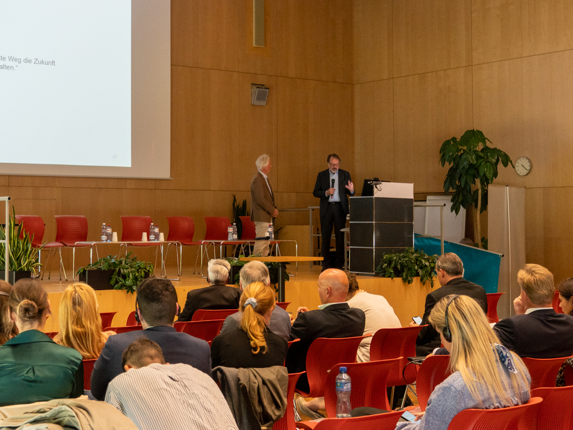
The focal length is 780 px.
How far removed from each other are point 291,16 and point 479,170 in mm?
4083

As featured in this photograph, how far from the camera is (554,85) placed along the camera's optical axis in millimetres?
11174

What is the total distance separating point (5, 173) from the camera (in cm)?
975

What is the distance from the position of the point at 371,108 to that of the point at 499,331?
374 inches

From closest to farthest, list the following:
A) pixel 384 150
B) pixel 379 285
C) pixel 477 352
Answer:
pixel 477 352 → pixel 379 285 → pixel 384 150

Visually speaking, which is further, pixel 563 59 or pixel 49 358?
pixel 563 59

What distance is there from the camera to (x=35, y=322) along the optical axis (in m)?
3.10

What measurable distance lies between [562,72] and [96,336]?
920 centimetres

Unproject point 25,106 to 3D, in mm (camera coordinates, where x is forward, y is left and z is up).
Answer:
(9816, 3361, 1393)

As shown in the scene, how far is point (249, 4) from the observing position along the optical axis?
12.2 meters

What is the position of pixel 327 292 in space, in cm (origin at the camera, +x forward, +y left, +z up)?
(477, -24, -47)

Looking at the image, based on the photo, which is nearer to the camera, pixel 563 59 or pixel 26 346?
pixel 26 346

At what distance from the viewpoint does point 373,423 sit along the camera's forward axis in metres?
2.73

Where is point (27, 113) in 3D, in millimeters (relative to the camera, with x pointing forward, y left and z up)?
(9828, 3332, 1313)

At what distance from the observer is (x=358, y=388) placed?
12.7 ft

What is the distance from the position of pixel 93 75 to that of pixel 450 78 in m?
5.47

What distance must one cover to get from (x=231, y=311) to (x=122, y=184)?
19.1ft

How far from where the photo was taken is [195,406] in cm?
245

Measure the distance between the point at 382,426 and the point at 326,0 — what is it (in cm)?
1131

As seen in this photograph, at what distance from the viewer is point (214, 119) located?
39.0 ft

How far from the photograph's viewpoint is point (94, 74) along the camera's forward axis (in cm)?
1047

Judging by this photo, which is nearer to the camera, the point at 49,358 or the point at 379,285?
the point at 49,358

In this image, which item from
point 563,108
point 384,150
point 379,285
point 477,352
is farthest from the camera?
point 384,150
